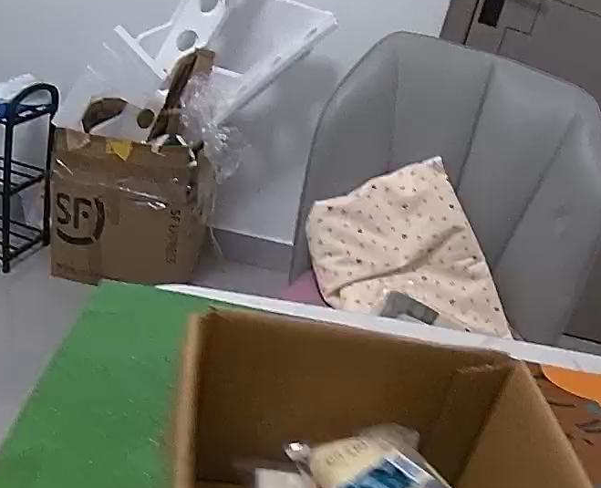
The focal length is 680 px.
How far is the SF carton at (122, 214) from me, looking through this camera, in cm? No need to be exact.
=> It's roughly 174 cm from the lens.
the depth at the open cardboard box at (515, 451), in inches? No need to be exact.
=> It's about 11 in away.
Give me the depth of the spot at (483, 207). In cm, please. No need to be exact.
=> Its depth is about 108 cm.
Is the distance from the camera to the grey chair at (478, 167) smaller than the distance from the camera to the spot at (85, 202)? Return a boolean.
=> true
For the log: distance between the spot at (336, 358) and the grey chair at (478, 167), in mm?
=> The distance is about 831 mm.
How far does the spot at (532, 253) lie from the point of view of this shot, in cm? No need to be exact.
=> Its depth is about 102 cm.
